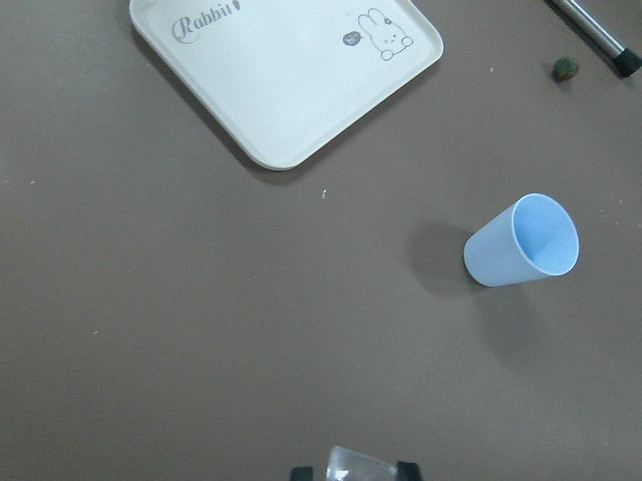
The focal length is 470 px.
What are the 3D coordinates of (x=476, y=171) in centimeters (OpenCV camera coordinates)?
(17.6, -8.1, 52.8)

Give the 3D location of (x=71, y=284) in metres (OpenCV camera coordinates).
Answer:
(-0.182, 0.030, 0.340)

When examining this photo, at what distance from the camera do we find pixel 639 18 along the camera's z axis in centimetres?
78.9

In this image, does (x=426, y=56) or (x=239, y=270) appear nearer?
(x=239, y=270)

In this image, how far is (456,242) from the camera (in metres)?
0.483

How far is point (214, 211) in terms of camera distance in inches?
15.68

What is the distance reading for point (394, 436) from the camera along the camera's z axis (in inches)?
15.32

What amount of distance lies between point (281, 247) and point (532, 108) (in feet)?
1.324

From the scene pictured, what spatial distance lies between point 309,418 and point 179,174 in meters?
0.228

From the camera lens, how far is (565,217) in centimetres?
43.6

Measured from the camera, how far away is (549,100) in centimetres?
62.1

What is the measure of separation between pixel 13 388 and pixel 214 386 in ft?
0.430

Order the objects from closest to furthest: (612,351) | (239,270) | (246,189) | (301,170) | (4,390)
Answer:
(4,390) < (239,270) < (246,189) < (301,170) < (612,351)

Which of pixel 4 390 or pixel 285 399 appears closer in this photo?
pixel 4 390

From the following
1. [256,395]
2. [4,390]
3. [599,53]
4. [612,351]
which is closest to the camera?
[4,390]

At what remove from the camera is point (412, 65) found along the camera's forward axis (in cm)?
54.5

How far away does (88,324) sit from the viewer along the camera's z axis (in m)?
0.335

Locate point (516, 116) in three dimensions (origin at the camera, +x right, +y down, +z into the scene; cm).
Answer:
(24.4, -15.9, 58.5)

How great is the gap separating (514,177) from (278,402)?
0.375 meters

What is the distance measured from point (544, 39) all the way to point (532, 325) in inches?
16.92

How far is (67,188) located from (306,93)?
0.241 meters

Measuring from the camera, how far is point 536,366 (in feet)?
1.530

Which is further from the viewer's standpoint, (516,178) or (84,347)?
(516,178)
